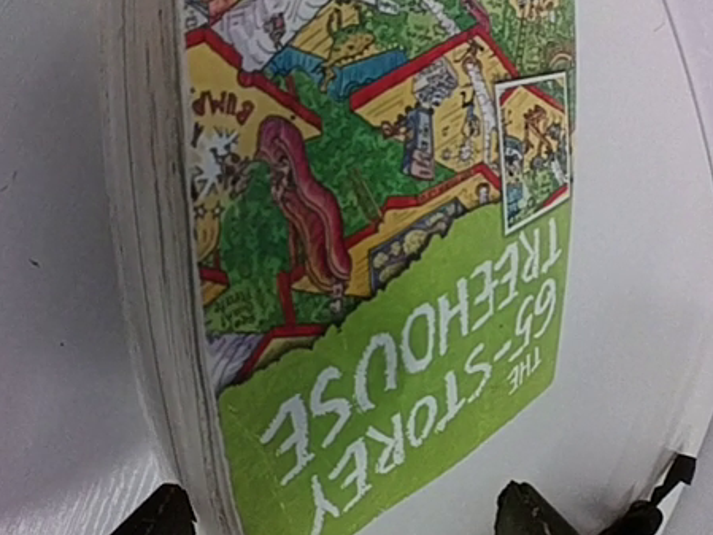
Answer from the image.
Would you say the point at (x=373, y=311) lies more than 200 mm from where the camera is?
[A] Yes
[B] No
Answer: [B]
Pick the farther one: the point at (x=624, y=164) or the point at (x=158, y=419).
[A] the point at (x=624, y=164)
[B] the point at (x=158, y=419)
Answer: [A]
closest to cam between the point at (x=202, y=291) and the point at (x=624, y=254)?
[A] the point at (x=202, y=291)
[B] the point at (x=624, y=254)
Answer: [A]
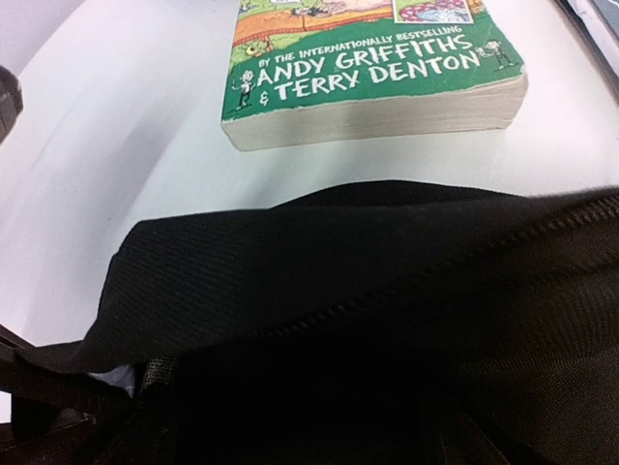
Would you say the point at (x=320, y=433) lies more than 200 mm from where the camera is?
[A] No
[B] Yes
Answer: [A]
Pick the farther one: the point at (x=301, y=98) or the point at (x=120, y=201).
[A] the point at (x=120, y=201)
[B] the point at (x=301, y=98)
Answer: [A]
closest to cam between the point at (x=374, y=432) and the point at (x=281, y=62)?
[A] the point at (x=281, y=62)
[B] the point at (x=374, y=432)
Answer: [B]
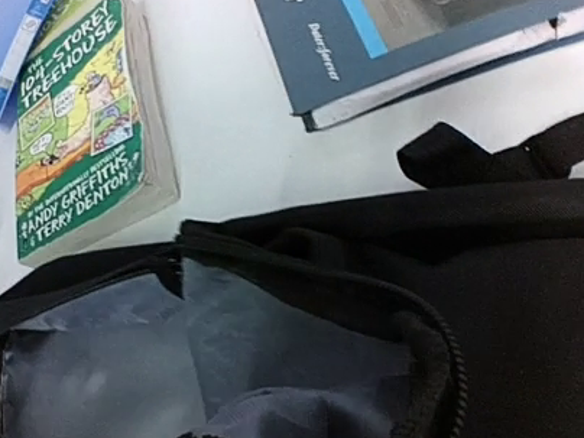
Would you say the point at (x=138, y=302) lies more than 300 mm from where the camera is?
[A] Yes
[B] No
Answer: [B]
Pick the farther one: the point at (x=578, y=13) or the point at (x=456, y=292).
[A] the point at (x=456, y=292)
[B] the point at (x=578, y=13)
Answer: [B]
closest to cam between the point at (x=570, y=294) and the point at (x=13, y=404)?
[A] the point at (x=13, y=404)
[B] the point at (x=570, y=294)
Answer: [B]
